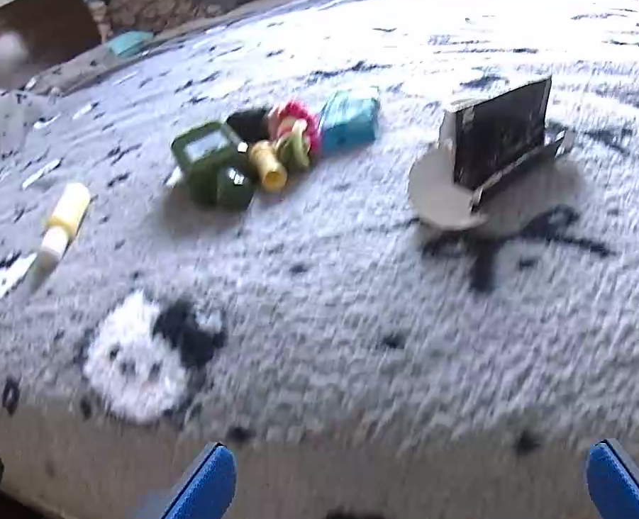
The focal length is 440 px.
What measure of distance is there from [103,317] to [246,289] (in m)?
0.10

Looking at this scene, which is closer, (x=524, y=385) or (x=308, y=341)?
(x=524, y=385)

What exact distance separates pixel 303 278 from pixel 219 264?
2.14 inches

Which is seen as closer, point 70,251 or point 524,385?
point 524,385

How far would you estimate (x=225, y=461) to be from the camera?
0.11 metres

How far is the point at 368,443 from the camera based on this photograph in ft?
0.47

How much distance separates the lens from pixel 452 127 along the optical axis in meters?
0.20

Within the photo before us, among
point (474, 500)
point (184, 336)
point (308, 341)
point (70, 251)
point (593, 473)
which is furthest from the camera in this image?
point (70, 251)

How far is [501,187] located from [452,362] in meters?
0.11

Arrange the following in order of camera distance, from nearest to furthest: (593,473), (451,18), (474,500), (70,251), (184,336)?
1. (593,473)
2. (474,500)
3. (184,336)
4. (70,251)
5. (451,18)

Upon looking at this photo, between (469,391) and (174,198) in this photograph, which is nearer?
(469,391)

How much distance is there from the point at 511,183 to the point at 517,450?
5.78 inches

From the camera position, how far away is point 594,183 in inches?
8.00

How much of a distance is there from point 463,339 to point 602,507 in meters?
0.08

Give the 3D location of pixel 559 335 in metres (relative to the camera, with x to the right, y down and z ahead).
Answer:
(0.086, 0.026, 0.139)

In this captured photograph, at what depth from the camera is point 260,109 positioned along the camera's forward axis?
0.34m

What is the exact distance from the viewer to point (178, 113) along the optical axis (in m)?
0.51

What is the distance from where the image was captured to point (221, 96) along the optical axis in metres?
0.50

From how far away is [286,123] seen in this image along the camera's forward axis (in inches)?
12.22

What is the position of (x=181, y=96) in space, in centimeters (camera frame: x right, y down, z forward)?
(-20.6, -23.8, 58.2)

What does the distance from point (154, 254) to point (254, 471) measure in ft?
0.51

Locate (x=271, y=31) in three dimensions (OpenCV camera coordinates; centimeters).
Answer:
(-11.5, -45.6, 79.0)

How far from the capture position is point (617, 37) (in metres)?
0.43
